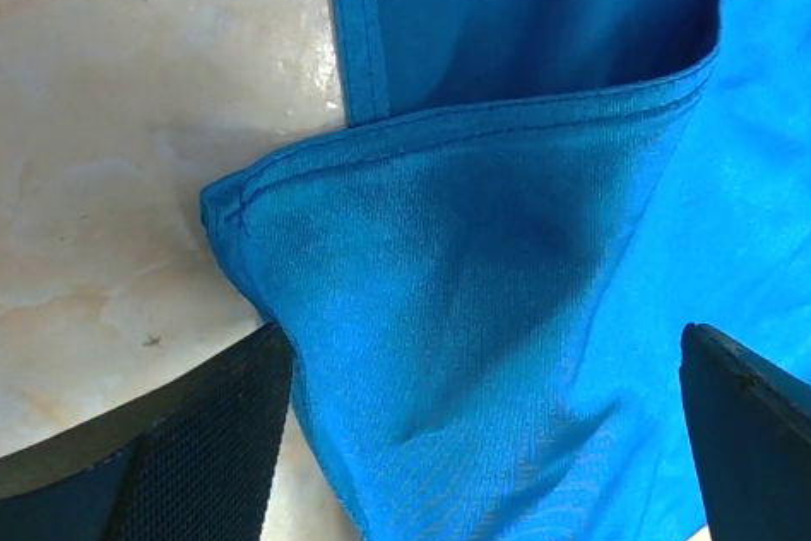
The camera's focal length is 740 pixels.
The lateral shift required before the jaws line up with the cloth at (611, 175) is 3.0 cm to the right.
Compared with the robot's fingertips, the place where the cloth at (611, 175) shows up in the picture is higher.
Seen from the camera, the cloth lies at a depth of 17.8 cm.
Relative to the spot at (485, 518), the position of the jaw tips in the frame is higher.
